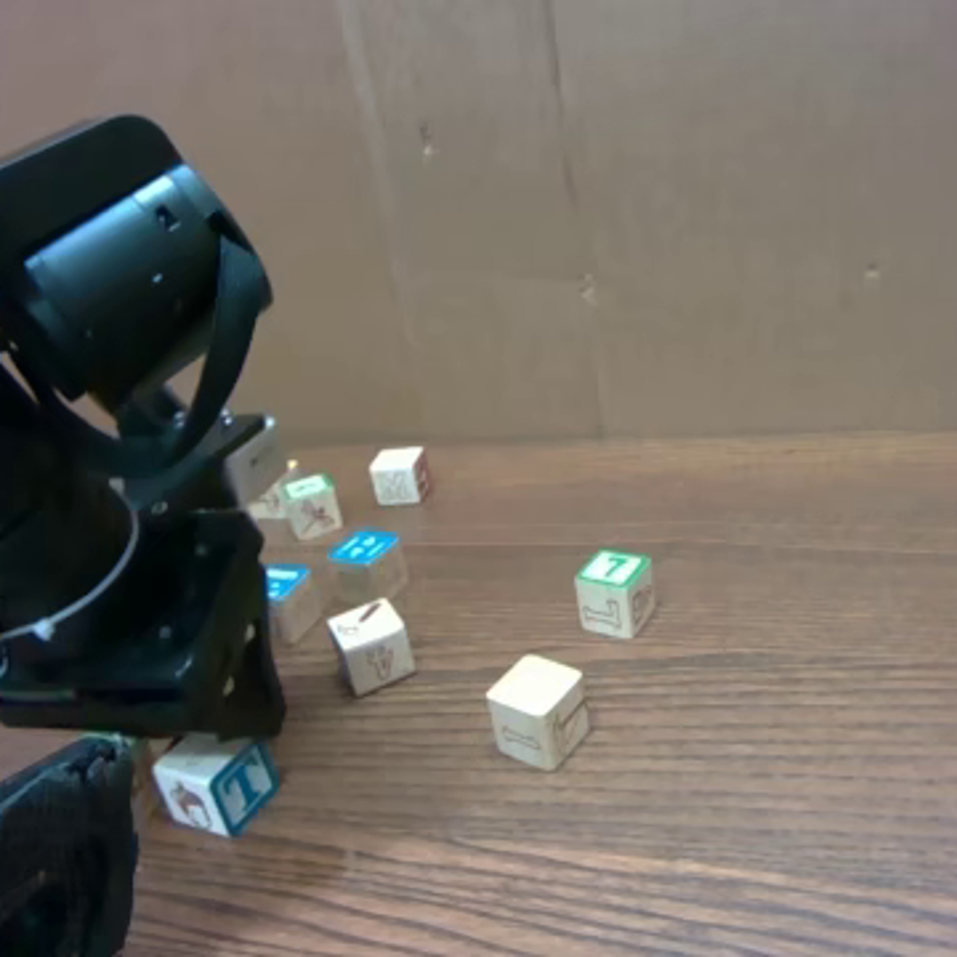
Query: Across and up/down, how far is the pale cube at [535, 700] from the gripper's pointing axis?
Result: Move the gripper 2.3 cm left and 15.4 cm down.
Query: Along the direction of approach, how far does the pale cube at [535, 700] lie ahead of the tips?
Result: 20.5 cm ahead.
